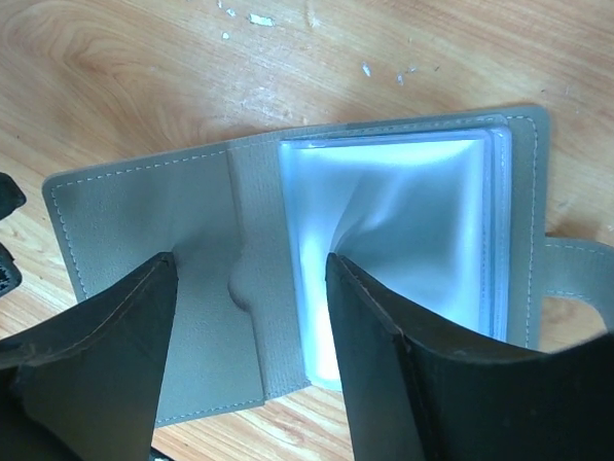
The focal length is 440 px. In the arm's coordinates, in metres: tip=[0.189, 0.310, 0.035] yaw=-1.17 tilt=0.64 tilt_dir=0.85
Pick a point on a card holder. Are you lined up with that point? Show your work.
Card holder: at (205, 203)
Where the gripper would land, going straight down: (244, 255)
Gap right in the image ≈ -0.012 m
Gap up in the image ≈ 0.019 m
Image right, in the arm's axes = (cos(yaw), sin(yaw)) = (cos(-1.17), sin(-1.17)) = (0.390, -0.921)
Image up, in the arm's axes = (-sin(yaw), cos(yaw)) = (0.921, 0.390)
Move = gap right × image right + gap up × image up = -0.012 × (0.390, -0.921) + 0.019 × (0.921, 0.390) = (0.013, 0.018) m
Target = tip + move = (0.189, 0.310) + (0.013, 0.018) = (0.202, 0.328) m
Distance to move = √(0.013² + 0.018²) = 0.022 m
Lined up (within 0.02 m)? 0.022 ≥ 0.02, so no
